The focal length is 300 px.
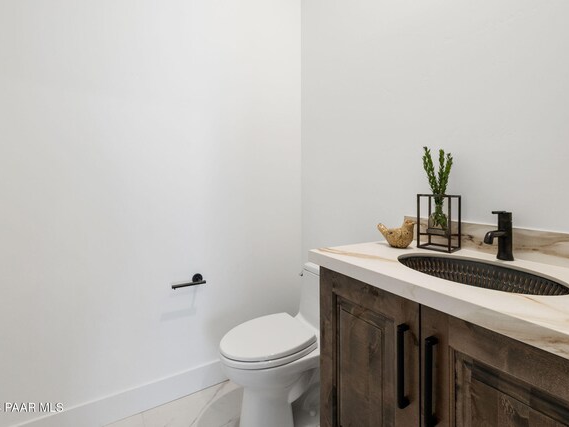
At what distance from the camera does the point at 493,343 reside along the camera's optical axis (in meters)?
0.57

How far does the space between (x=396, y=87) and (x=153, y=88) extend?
1221 millimetres

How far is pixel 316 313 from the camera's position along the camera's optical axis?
1.57m

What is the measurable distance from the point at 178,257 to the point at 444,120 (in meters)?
1.46

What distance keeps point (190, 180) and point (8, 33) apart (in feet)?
3.13

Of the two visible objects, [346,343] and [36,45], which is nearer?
[346,343]

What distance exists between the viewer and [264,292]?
1.95m

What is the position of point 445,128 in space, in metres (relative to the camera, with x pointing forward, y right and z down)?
(1.19, 0.65, -0.34)

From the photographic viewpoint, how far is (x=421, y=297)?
0.69 meters

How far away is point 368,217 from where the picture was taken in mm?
1540

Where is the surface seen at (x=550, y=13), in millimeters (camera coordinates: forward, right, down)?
(912, 814, -612)

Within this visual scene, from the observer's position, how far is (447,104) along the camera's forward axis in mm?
1183

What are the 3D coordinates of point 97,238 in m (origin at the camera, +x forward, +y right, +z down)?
(1.46, -0.92, 0.12)

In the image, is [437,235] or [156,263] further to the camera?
[156,263]

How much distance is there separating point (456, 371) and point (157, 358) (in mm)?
1506

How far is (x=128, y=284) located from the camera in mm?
1537

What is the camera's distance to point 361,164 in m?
1.57

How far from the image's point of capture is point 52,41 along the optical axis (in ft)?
4.37

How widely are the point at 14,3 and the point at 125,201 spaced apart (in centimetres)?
93

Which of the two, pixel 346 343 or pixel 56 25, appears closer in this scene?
pixel 346 343

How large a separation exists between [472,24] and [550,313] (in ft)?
3.48
